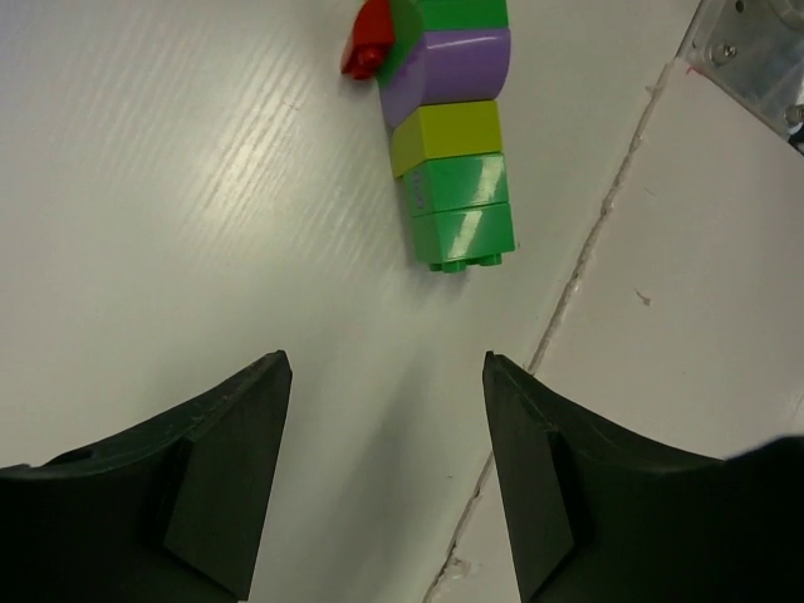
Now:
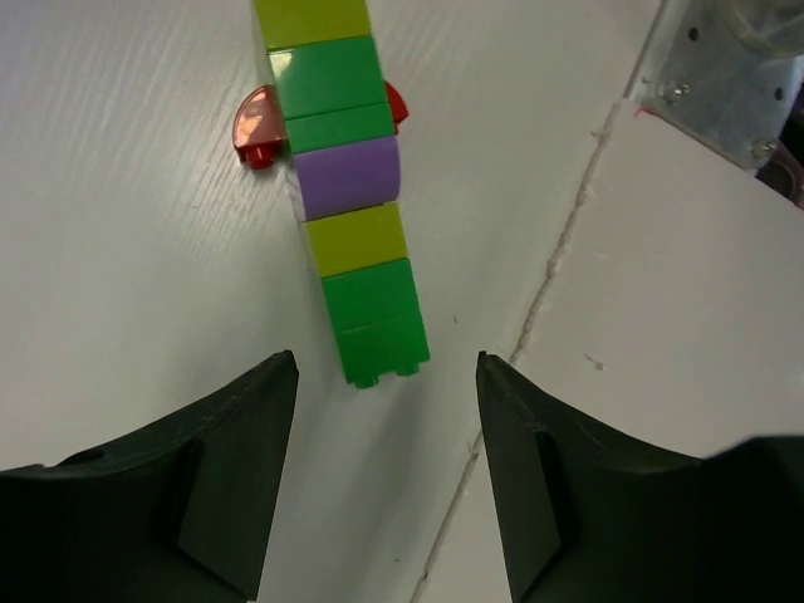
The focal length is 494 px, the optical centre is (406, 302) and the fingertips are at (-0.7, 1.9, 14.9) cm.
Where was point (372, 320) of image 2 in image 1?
[466, 206]
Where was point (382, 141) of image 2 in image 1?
[500, 32]
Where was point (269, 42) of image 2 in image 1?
out of view
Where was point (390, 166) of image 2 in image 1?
[502, 59]
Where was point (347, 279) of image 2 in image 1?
[449, 163]
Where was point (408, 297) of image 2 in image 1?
[500, 188]
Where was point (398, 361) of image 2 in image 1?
[486, 248]
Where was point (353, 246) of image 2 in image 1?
[458, 135]
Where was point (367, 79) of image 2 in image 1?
out of view
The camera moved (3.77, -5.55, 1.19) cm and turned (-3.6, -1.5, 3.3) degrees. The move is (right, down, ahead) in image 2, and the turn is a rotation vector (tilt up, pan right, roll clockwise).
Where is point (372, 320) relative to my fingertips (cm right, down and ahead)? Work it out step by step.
In image 1: (466, 206)
Lens distortion: small
Without the rotation = (466, 206) rotated by (3.6, 1.5, -3.3) degrees = (474, 169)
Disparity in y = 169 - 320 = -151 px
Pixels from centre = 169 - 302 = -133 px
Depth = (focal length * move down - pixels from centre * move ahead) / disparity = (494 * (-5.55) - (-133) * 1.19) / (-151) = (-2741.7 - (-158.27)) / (-151) = -2583.43 / (-151) = 17.1 cm
Right of the camera = (x - centre x) * depth / focal length = (372 - 406) * 17.1 / 494 = -1.2 cm
Down from the camera = (y - centre y) * depth / focal length = (320 - 302) * 17.1 / 494 = 0.6 cm
Offset = (right, down, depth) - fingertips = (-1.2, 0.6, 17.1) - (-0.7, 1.9, 14.9) = (-0.5, -1.3, 2.2) cm
Between the fingers? no
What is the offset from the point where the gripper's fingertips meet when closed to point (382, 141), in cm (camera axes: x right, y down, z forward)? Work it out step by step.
In image 1: (500, 32)
Lens distortion: small
Without the rotation = (500, 32) rotated by (3.6, 1.5, -3.3) degrees = (500, -17)
Disparity in y = -17 - 141 = -158 px
Pixels from centre = -17 - 302 = -319 px
Depth = (focal length * move down - pixels from centre * move ahead) / disparity = (494 * (-5.55) - (-319) * 1.19) / (-158) = (-2741.7 - (-379.61)) / (-158) = -2362.09 / (-158) = 14.9 cm
Right of the camera = (x - centre x) * depth / focal length = (382 - 406) * 14.9 / 494 = -0.7 cm
Down from the camera = (y - centre y) * depth / focal length = (141 - 302) * 14.9 / 494 = -4.9 cm
Offset = (right, down, depth) - fingertips = (-0.7, -4.9, 14.9) - (-0.7, 1.9, 14.9) = (0.0, -6.8, 0.0) cm
Between the fingers? no
